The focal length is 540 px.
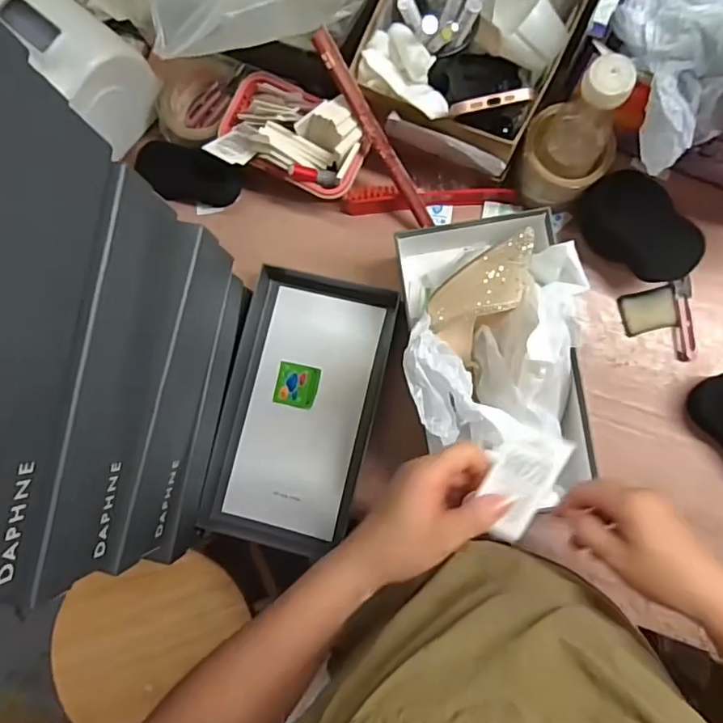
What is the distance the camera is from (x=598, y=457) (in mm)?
607

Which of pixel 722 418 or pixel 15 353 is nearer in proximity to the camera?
pixel 15 353

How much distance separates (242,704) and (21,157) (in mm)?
347

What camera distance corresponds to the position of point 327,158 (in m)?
0.60

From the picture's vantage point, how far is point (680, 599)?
0.36 metres

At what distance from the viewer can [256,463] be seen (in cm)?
63.1

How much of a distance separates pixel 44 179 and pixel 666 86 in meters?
0.47

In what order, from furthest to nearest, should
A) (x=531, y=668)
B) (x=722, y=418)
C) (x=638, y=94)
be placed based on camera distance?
(x=722, y=418)
(x=638, y=94)
(x=531, y=668)

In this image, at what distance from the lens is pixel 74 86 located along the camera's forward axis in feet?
1.80

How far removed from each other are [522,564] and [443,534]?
123 millimetres

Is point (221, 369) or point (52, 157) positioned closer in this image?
point (52, 157)

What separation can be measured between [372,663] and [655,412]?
1.470ft

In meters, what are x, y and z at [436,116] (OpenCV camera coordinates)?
(0.072, -0.236, 0.521)

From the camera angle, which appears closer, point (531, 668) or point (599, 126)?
point (531, 668)

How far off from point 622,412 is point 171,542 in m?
0.50

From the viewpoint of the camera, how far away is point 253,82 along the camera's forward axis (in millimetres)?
618

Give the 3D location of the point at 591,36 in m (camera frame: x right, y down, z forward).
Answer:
(0.206, -0.291, 0.486)

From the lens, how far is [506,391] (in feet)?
1.71

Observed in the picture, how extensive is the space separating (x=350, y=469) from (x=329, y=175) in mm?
333

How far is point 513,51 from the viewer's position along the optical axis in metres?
0.58

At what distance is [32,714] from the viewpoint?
1.17 m

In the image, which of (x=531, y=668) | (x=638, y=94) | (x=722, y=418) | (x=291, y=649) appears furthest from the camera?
(x=722, y=418)

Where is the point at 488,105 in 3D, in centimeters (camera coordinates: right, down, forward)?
(11.5, -23.4, 49.5)
